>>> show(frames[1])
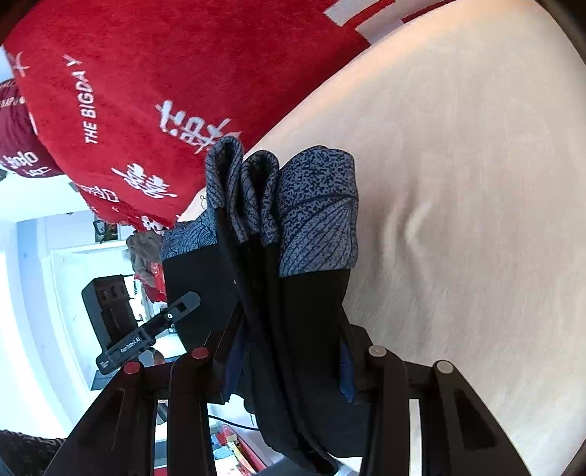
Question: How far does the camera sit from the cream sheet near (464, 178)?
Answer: 10.9 centimeters

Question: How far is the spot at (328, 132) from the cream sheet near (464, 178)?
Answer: 13.3 centimeters

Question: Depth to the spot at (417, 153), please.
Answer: 13.5 centimeters

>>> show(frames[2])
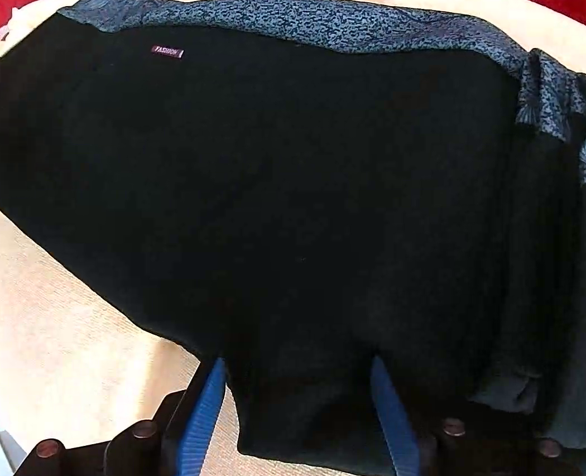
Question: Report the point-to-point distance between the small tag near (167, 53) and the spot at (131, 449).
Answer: 20.0 centimeters

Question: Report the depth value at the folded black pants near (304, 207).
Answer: 13.6 centimeters

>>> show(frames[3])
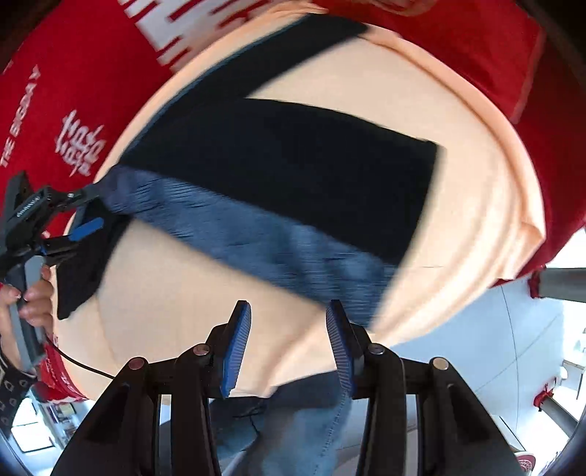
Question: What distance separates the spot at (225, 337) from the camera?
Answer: 8.7 centimeters

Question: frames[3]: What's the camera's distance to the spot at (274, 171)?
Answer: 16.8 centimeters

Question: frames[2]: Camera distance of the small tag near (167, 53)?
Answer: 17.6 centimeters

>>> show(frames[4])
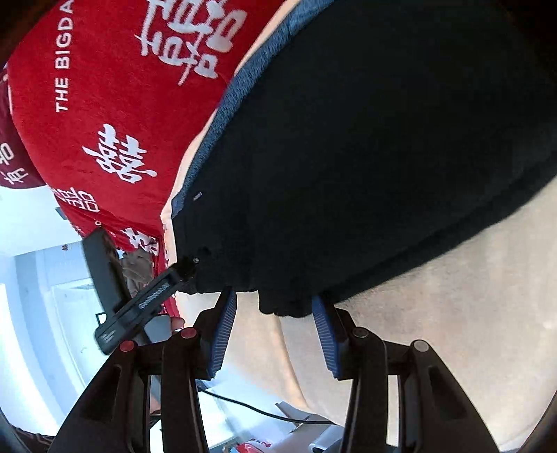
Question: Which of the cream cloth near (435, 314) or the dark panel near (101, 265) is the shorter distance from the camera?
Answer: The cream cloth

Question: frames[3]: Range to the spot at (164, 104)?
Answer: 28.6 centimeters

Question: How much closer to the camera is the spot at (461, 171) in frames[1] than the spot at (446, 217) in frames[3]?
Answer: 4.1 centimeters

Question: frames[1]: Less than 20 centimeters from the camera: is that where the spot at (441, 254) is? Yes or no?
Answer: Yes

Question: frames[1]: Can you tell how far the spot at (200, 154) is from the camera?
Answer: 40.8 centimeters

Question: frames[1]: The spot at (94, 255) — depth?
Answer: 249.3 centimeters

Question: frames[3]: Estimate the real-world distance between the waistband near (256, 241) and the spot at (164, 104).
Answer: 32.8 centimeters

